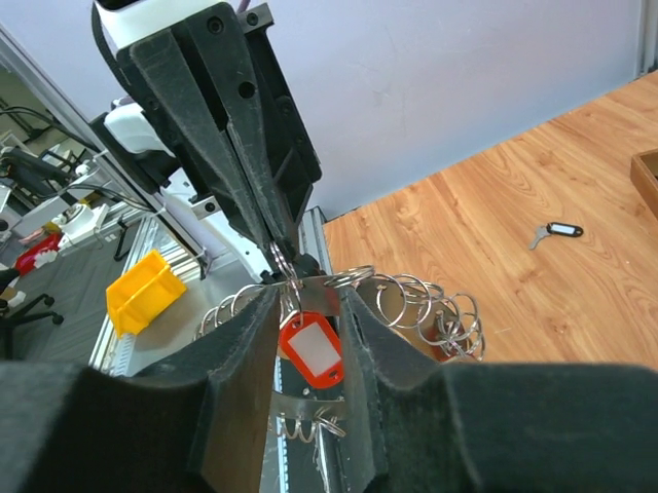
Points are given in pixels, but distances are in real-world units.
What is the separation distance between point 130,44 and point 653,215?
2.168ft

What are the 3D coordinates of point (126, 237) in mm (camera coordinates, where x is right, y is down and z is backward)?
(-1663, -51, -3328)

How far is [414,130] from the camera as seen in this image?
0.827 m

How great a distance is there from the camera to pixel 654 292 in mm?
482

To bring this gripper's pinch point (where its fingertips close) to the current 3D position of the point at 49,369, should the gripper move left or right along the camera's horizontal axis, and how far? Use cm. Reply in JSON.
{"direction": "left", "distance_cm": 1.7}

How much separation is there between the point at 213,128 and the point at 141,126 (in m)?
0.303

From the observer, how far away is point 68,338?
2.658m

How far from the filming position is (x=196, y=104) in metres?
0.180

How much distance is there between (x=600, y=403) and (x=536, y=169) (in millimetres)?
776

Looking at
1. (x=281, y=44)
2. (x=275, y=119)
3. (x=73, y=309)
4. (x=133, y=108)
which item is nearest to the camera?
(x=275, y=119)

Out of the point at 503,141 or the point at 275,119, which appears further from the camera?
the point at 503,141

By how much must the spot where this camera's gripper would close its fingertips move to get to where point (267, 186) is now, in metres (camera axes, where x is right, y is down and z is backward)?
(-0.018, -0.044, -0.022)

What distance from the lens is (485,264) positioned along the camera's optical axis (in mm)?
616

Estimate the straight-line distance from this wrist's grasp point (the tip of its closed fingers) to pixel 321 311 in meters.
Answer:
0.024

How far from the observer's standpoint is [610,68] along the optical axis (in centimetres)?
79.3

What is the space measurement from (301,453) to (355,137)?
0.584 m

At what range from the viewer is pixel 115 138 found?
1.639 ft

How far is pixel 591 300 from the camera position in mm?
508

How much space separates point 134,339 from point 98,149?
406 mm

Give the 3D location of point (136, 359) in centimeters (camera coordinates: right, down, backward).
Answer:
(-39.0, 23.9, -81.6)

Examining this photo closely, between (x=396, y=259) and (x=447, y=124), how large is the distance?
0.326m

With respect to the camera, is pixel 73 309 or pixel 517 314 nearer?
pixel 517 314

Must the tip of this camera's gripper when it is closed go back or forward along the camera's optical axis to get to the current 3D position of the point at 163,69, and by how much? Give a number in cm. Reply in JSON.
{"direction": "forward", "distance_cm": 3.0}

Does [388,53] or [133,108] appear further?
[388,53]

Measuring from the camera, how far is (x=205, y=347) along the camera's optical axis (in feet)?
0.289

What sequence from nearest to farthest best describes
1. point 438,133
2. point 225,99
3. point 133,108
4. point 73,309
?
point 225,99
point 133,108
point 438,133
point 73,309

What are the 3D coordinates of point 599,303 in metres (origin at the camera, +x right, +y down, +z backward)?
(0.346, 0.075, -0.500)
